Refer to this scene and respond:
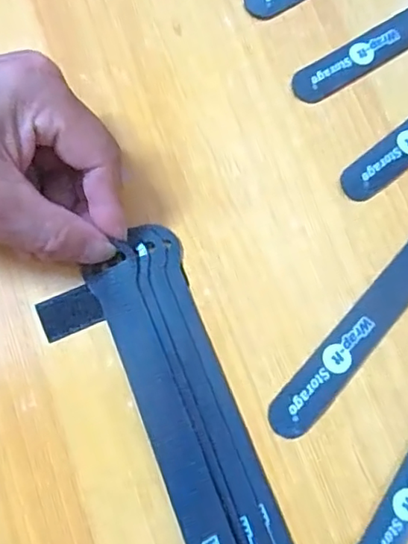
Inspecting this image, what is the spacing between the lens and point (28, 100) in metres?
0.217

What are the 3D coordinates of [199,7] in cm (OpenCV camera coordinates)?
(-0.2, -14.5, 30.1)

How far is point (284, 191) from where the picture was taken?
0.937ft

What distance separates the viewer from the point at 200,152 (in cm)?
29.1

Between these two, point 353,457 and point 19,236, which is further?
point 353,457

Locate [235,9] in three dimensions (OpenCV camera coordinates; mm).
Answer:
(17, -144, 300)

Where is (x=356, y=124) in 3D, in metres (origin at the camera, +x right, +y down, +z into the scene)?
(0.079, -0.077, 0.289)

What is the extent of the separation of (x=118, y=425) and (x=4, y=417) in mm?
51

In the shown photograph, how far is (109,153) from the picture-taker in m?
0.243

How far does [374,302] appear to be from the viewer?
274mm

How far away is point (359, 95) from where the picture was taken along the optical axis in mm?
292

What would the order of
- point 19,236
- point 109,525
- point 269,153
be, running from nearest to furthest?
point 19,236
point 109,525
point 269,153

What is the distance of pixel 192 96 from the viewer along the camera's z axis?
29.5 centimetres

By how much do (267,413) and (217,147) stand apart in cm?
13.2

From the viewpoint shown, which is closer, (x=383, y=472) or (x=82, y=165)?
(x=82, y=165)

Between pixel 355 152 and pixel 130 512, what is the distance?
0.653 feet

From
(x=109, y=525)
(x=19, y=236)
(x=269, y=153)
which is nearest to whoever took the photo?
(x=19, y=236)

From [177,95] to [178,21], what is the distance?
0.042 m

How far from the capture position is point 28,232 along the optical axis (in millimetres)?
237

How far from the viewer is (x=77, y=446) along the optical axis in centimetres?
26.3

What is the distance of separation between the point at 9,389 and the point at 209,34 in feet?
0.671

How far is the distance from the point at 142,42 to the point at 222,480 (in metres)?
0.221

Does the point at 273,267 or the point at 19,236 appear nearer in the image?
the point at 19,236
